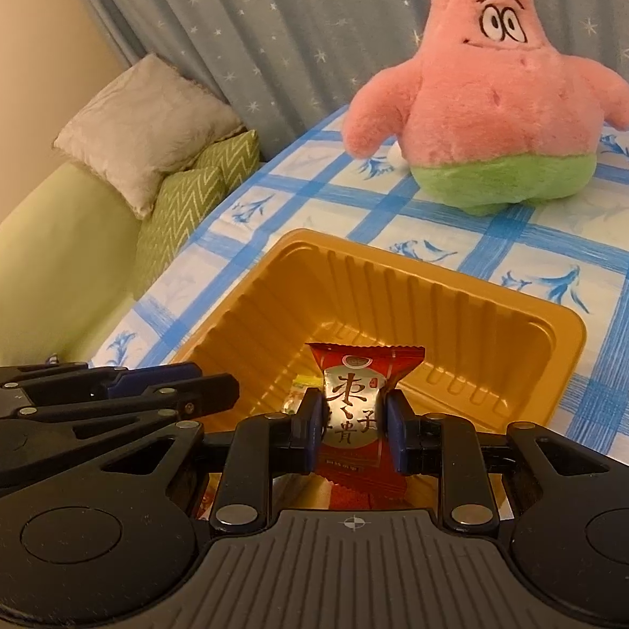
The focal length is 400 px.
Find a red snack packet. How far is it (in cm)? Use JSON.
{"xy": [356, 460], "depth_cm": 13.1}
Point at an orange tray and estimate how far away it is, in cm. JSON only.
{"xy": [502, 351], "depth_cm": 20.2}
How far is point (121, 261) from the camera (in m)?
1.042
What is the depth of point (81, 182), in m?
0.918
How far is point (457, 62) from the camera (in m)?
0.226
